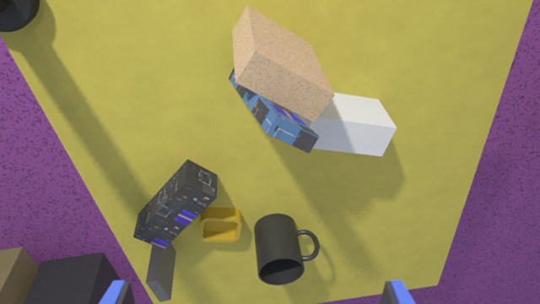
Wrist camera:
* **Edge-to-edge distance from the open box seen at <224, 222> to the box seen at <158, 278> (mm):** 68
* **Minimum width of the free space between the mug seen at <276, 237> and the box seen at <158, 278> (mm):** 167
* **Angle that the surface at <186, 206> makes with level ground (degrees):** 0
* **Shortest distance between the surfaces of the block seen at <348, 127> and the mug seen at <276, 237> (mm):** 222
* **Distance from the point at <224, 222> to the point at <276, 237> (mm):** 107
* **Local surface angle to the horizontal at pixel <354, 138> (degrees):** 0
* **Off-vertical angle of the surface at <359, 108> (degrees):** 0
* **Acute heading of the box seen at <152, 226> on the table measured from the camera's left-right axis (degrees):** 49
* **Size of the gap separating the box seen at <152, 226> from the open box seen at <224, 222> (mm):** 30
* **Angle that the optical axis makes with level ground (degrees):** 51
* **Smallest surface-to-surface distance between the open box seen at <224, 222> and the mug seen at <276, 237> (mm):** 30
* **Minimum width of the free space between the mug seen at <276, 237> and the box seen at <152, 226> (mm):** 136
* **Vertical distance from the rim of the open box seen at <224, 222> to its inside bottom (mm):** 20
